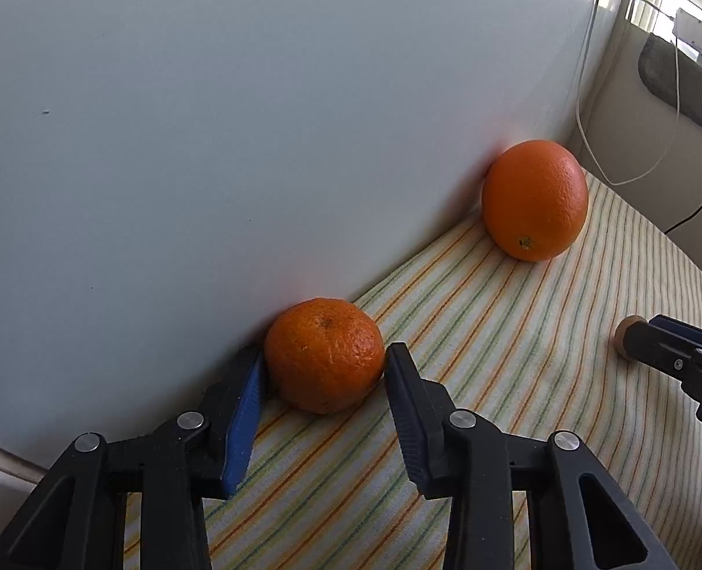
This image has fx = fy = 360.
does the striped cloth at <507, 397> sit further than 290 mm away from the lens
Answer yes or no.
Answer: No.
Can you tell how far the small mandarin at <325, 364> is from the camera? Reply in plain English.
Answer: Its depth is about 98 mm.
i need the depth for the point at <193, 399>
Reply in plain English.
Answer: 105 mm from the camera.
